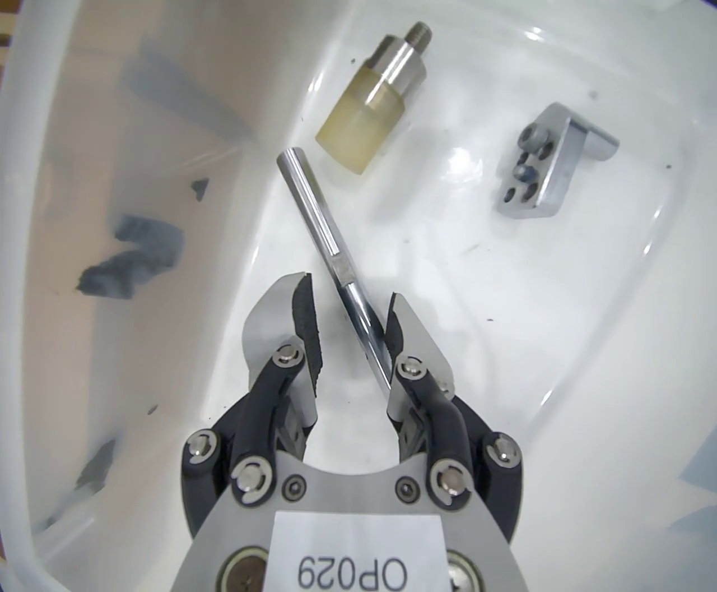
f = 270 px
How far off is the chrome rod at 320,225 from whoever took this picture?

12.6cm

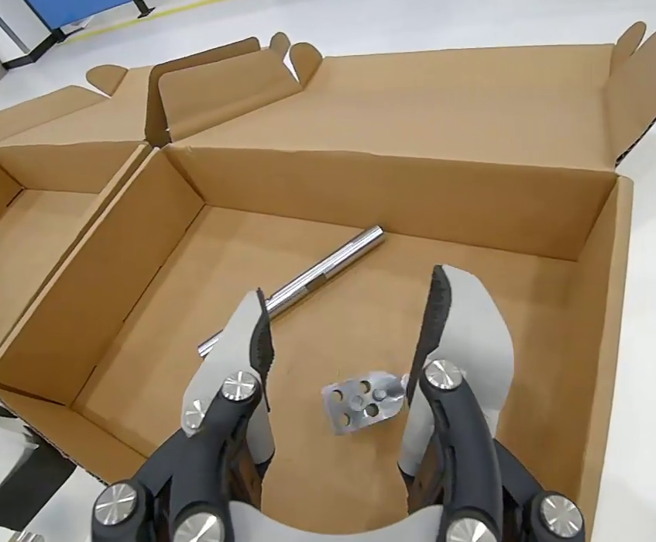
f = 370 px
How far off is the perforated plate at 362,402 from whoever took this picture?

19.3cm

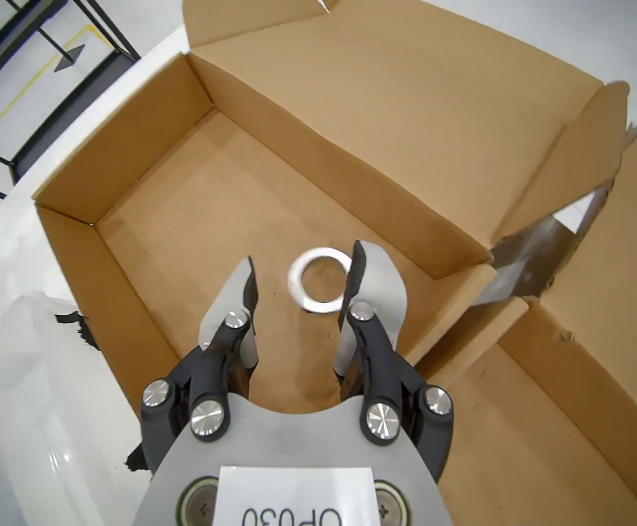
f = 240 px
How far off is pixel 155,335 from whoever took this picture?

20.3cm

